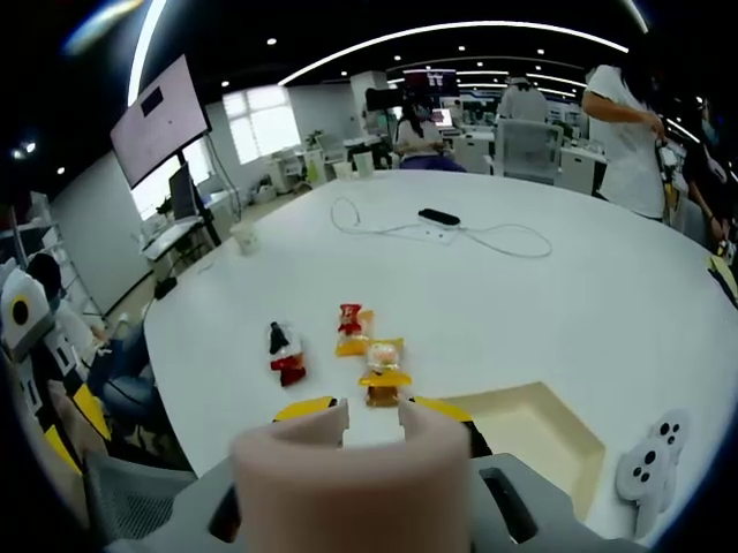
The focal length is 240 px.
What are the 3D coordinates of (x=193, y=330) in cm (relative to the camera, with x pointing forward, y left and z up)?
(39.9, 37.5, -9.2)

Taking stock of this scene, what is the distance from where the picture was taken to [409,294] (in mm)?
376

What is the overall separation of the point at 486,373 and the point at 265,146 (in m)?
5.453

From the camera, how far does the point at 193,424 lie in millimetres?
233

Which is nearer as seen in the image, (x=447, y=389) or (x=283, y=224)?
(x=447, y=389)

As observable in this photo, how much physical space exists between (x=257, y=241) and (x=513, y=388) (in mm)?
694

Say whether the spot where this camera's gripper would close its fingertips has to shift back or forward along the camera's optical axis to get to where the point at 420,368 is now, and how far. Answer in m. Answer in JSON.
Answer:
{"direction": "forward", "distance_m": 0.144}

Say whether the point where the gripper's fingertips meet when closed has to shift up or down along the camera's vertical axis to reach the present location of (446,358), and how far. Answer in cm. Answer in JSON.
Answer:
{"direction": "down", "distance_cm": 3.2}

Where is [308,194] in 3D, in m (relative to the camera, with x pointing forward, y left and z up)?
(1.020, 0.295, 0.415)

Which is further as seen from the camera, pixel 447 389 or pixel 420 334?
pixel 420 334

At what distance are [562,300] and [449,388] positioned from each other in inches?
9.31

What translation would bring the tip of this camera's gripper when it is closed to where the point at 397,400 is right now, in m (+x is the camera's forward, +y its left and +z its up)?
(0.110, -0.013, -0.066)

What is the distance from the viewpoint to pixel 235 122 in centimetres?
345.2

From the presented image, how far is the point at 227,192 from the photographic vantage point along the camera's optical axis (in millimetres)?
2086

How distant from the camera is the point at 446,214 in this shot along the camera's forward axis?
1.799ft

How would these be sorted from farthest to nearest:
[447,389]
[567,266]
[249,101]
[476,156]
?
[249,101] > [476,156] > [567,266] > [447,389]

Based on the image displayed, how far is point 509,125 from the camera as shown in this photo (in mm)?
1059

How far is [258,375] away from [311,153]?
160.57 inches

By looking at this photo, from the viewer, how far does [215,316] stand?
1.391ft

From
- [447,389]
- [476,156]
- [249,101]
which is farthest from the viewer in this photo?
[249,101]

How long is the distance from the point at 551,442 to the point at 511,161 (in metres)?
1.627

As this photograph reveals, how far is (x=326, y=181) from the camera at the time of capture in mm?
3709

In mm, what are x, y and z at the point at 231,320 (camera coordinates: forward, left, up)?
(403, 270, -66)

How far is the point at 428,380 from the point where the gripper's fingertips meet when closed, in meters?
0.147

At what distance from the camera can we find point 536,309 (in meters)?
0.299

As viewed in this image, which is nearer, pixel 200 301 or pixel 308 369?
pixel 308 369

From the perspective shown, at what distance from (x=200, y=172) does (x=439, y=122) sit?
4.114 metres
